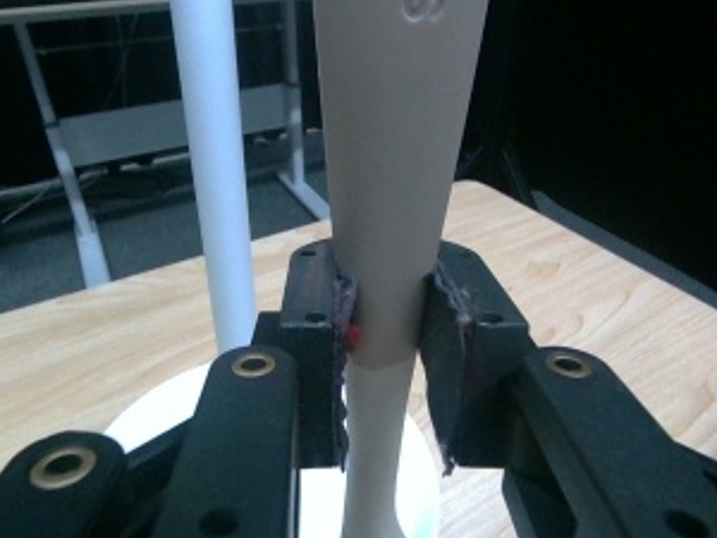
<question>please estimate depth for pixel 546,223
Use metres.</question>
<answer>Roughly 0.570 m.</answer>
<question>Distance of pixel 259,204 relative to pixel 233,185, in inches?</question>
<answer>I get 65.9 in.</answer>
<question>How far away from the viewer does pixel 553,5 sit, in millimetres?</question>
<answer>It's 1407 mm away.</answer>
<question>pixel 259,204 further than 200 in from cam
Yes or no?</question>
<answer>no</answer>
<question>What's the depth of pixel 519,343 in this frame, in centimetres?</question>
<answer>About 7.8 cm from the camera.</answer>
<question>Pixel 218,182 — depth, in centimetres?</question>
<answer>It's 18.6 cm away.</answer>
